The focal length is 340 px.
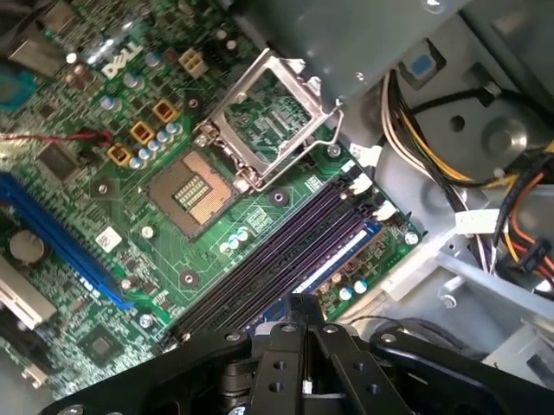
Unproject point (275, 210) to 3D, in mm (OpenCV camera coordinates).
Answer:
(-1, -1, 207)

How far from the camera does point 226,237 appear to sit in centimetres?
20.9

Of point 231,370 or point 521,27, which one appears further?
point 521,27

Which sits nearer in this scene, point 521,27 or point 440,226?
point 521,27

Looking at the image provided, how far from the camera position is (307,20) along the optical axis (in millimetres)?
137

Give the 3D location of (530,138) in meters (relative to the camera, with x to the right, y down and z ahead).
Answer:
(0.161, -0.046, 0.216)

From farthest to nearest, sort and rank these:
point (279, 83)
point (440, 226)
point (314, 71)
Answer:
point (440, 226) > point (279, 83) > point (314, 71)

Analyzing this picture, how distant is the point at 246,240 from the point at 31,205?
5.02 inches

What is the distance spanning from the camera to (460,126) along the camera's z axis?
0.700 feet

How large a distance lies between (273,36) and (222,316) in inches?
6.51

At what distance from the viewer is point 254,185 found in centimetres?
20.0

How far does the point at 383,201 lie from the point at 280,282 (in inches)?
3.02

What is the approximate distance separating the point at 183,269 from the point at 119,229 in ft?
0.148

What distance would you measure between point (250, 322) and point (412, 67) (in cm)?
18.4

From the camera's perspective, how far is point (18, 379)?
0.694ft

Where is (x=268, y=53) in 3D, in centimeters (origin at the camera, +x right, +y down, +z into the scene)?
(-0.5, -8.1, 17.3)

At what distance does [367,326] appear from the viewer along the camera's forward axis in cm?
23.0

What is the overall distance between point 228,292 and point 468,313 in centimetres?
16.2

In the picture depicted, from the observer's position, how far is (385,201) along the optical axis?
0.625 ft

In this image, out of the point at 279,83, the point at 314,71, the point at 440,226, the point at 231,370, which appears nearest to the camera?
the point at 231,370

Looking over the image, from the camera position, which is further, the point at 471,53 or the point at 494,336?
the point at 494,336

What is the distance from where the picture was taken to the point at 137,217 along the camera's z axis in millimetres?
206

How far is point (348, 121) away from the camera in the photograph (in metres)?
0.212
